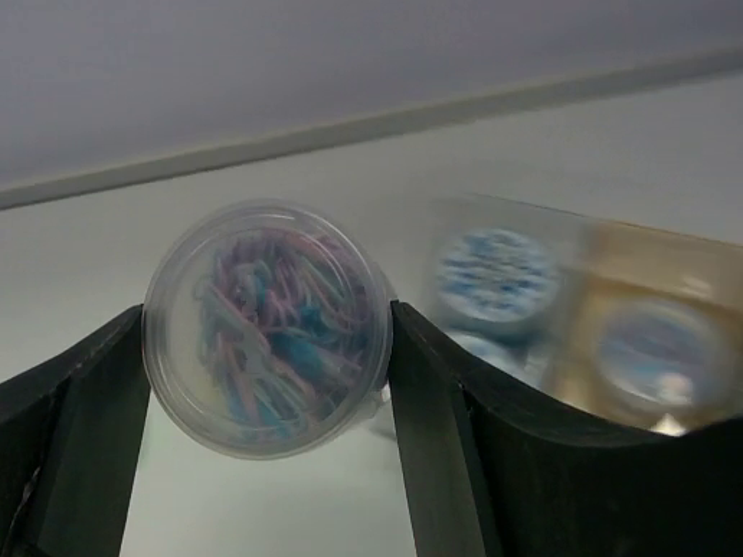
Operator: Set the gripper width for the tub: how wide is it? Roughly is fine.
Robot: 6 centimeters
